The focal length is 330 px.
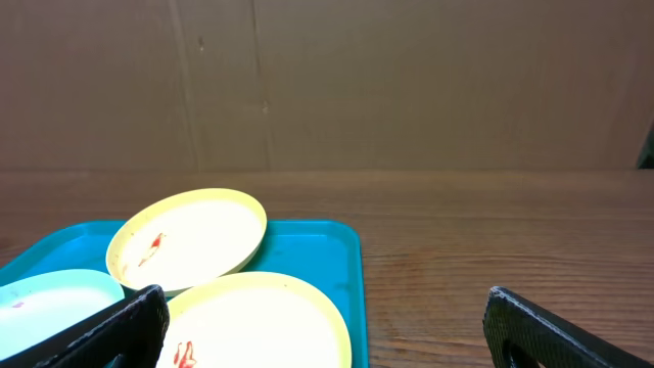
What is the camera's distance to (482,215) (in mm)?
466

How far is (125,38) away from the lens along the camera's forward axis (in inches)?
22.73

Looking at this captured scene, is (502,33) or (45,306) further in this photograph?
(502,33)

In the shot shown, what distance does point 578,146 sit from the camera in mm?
582

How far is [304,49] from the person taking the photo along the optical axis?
21.98 inches

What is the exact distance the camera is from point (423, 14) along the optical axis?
52.0cm

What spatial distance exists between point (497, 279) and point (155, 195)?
52.9 centimetres

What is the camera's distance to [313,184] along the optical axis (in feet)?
1.911

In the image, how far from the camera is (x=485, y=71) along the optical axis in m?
0.545

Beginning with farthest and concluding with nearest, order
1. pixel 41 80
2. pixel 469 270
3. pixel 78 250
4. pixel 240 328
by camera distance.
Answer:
pixel 41 80
pixel 78 250
pixel 469 270
pixel 240 328

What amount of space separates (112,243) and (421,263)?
365 millimetres

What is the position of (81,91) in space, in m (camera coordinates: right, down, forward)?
(-0.462, -0.174, 0.624)

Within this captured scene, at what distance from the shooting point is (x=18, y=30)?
0.588 m

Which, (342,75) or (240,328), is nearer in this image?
(240,328)

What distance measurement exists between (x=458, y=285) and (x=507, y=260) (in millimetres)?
80

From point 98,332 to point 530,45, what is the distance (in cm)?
64.1

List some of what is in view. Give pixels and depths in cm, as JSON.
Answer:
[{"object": "yellow-green plate", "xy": [257, 322], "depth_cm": 30.8}]

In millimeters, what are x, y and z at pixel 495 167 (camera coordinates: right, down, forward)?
(317, -29, 612)
